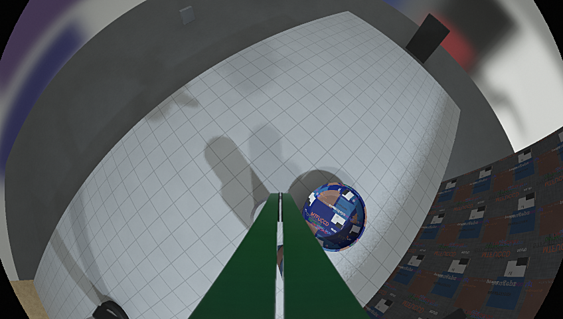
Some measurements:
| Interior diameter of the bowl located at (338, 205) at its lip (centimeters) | 10.8 |
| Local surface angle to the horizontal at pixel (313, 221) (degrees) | 1 |
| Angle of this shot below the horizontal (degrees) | 71 |
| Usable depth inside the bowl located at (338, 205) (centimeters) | 2.7 |
